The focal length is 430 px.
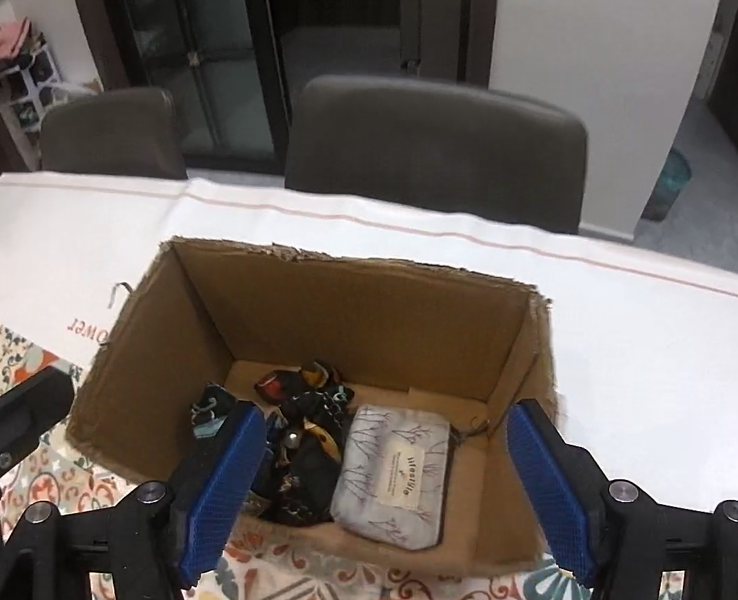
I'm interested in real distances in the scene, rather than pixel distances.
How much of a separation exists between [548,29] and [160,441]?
118.8cm

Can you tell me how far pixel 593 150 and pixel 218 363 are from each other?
1.236 metres

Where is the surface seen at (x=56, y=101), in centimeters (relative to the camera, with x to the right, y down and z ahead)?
(-140.4, -87.1, 135.7)

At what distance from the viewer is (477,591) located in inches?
9.66

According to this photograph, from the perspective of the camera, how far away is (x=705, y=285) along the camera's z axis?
38.8 cm

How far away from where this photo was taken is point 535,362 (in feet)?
0.675

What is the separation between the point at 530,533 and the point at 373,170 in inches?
17.77

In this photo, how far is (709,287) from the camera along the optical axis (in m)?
0.386

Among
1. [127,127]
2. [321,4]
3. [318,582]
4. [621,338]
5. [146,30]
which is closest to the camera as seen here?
[318,582]

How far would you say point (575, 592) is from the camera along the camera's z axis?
0.233 m

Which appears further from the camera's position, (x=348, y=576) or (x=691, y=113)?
(x=691, y=113)

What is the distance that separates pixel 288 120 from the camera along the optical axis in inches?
59.53

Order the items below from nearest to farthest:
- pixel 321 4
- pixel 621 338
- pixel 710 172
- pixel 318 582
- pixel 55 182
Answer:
pixel 318 582 < pixel 621 338 < pixel 55 182 < pixel 710 172 < pixel 321 4

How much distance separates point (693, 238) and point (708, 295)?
145.4 cm

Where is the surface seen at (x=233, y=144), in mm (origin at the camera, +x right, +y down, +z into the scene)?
(-604, -682, 1723)

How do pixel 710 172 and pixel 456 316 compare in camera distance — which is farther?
pixel 710 172

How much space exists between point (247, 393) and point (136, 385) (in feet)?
0.404

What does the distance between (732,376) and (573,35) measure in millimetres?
964

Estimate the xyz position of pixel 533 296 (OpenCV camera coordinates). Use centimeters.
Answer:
(8.8, -0.2, 21.7)

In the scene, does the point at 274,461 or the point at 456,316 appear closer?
the point at 456,316

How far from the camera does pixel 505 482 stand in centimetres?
22.9

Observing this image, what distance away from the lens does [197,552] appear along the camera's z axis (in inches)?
2.65

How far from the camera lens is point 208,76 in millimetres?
1446
